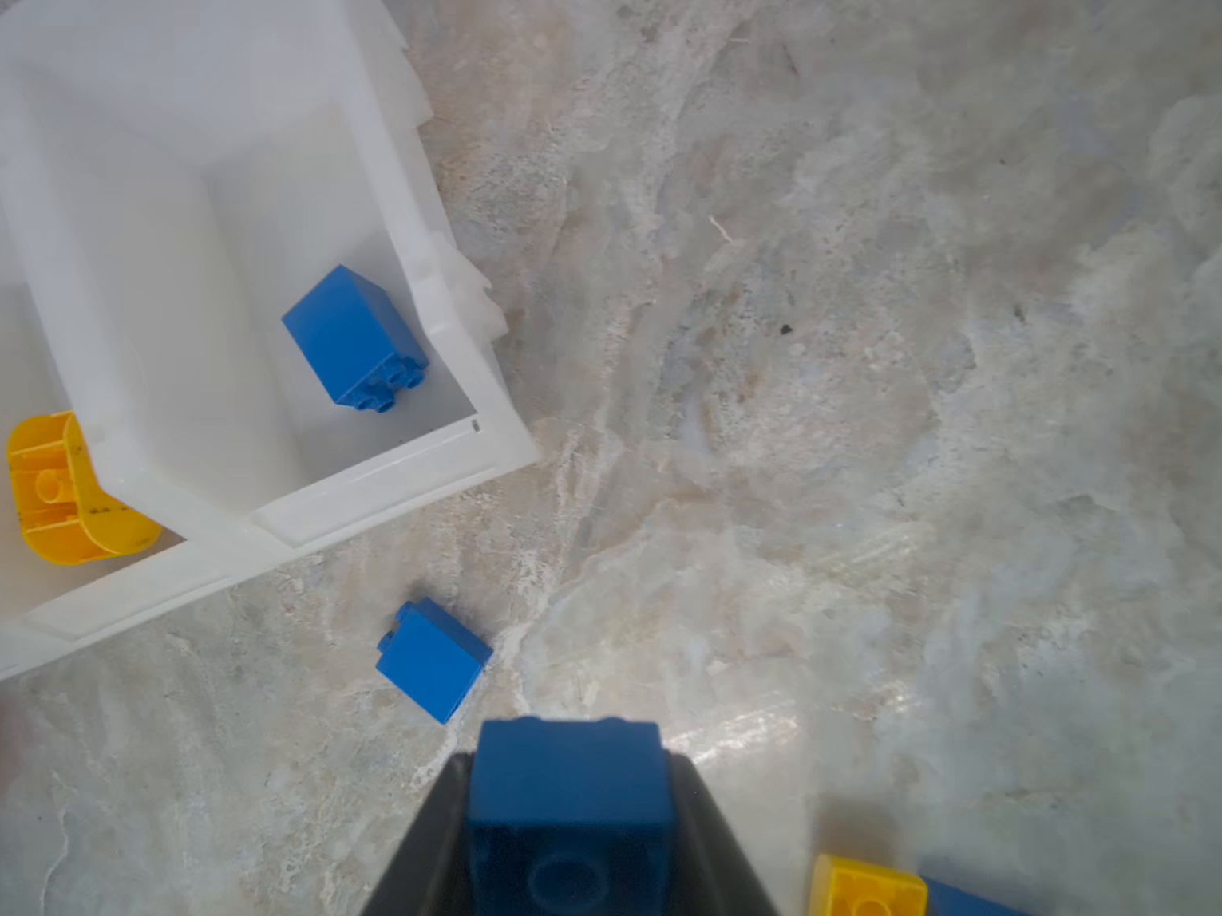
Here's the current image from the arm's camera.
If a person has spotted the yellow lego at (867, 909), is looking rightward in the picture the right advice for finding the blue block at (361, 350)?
no
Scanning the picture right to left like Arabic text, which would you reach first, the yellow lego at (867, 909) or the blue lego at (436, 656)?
the yellow lego
